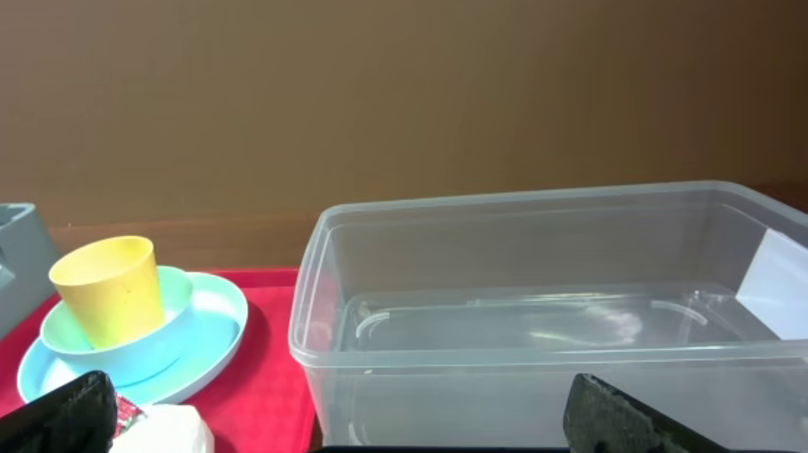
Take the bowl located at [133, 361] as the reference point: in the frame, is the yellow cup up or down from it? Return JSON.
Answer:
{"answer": "up"}
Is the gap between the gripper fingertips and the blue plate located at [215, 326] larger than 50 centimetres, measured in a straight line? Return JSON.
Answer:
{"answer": false}
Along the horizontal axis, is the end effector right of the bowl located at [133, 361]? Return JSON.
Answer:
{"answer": true}
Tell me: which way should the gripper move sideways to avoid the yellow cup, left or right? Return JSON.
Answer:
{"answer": "right"}
